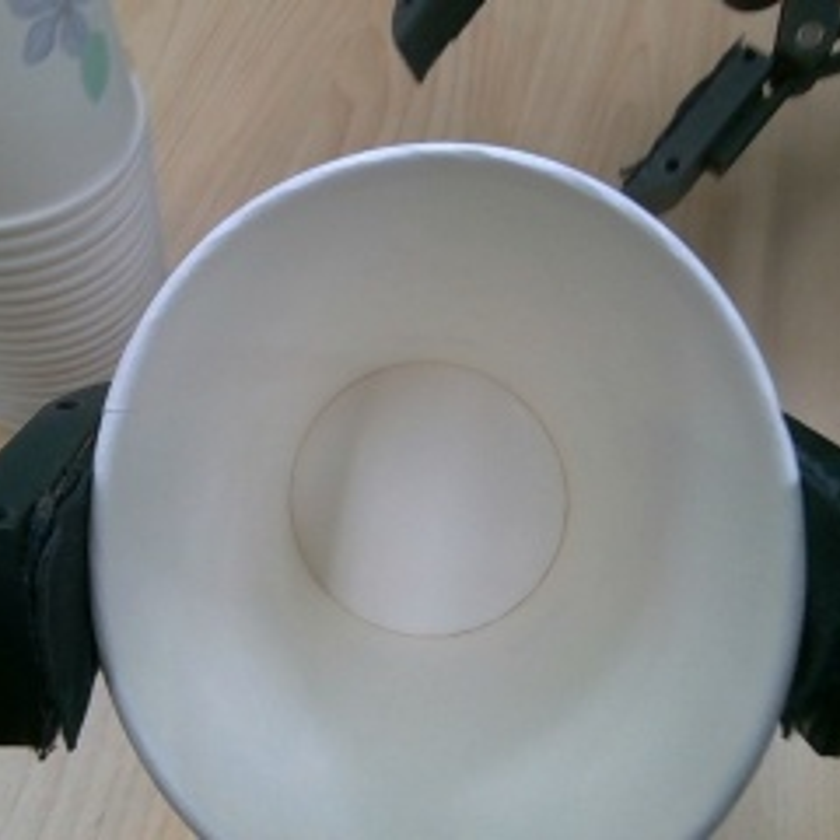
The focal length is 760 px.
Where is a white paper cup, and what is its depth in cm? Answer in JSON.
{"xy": [446, 509], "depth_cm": 10.8}
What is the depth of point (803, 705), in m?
0.071
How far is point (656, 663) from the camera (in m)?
0.082
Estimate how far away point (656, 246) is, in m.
0.078
